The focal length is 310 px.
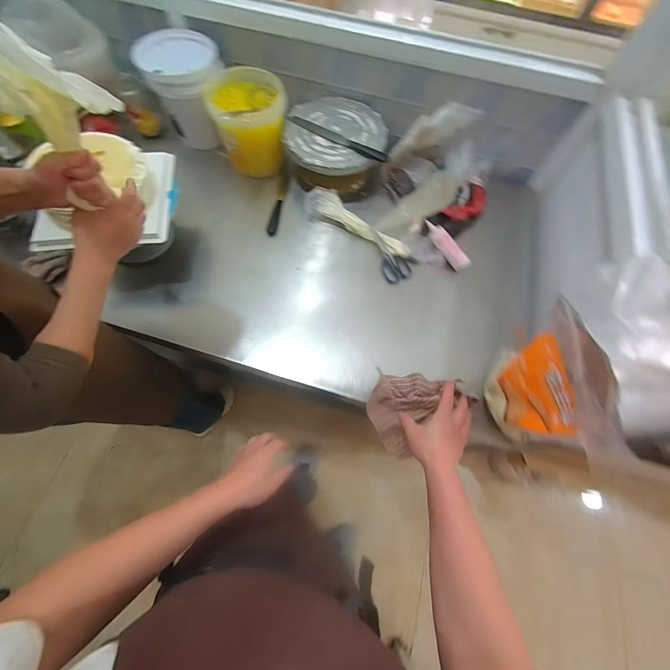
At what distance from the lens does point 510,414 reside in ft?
1.892

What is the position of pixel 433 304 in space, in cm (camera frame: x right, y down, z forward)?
(25.2, -7.8, 78.1)

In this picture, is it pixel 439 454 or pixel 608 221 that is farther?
pixel 608 221

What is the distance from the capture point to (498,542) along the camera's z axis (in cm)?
139.3

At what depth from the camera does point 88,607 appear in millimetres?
311

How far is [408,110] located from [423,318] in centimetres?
62.7

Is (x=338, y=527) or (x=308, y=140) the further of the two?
(x=338, y=527)

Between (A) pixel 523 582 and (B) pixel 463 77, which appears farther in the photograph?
(A) pixel 523 582

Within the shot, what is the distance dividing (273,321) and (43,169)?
470mm

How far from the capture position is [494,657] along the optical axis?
29.8cm

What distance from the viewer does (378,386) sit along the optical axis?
64.8 centimetres

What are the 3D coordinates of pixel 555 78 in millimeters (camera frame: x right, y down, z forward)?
(568, -661, 784)

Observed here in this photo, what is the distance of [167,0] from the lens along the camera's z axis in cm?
79.8

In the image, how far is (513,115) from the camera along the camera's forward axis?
0.876m

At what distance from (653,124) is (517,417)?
0.680m

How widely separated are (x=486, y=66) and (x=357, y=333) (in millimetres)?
812

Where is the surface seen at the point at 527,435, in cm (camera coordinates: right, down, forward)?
(37.9, 19.8, 60.2)

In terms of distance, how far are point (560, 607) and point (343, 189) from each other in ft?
5.866

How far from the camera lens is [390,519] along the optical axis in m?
1.279

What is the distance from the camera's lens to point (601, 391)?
0.427 metres

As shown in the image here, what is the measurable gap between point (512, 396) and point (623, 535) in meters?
1.347

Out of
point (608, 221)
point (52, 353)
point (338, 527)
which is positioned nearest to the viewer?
point (52, 353)

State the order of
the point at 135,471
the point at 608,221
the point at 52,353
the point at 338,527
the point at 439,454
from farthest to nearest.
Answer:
the point at 135,471 → the point at 338,527 → the point at 608,221 → the point at 439,454 → the point at 52,353
